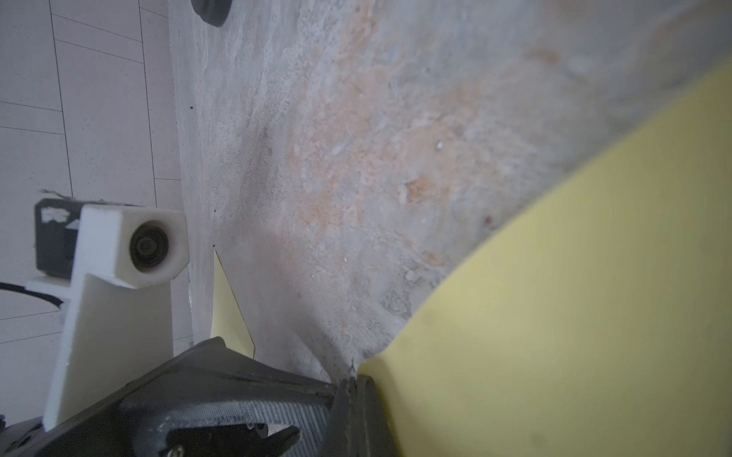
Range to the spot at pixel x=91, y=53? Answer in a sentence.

From the lens, the spot at pixel x=91, y=53 is about 0.491 metres away.

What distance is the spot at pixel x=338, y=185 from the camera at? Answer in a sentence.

The picture puts the spot at pixel x=338, y=185 at a depth of 0.105 metres.

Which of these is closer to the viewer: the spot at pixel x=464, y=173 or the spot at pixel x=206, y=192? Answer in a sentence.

Of the spot at pixel x=206, y=192 and the spot at pixel x=464, y=173, the one nearer the lens is the spot at pixel x=464, y=173.

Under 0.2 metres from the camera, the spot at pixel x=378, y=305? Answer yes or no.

Yes

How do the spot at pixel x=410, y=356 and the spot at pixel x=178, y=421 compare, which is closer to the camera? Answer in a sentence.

Between the spot at pixel x=410, y=356 and the spot at pixel x=178, y=421, the one closer to the camera is the spot at pixel x=410, y=356.

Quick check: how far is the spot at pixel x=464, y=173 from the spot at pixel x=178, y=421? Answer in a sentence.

The 3D distance between the spot at pixel x=464, y=173 and the spot at pixel x=178, y=421 comes to 0.135 metres.

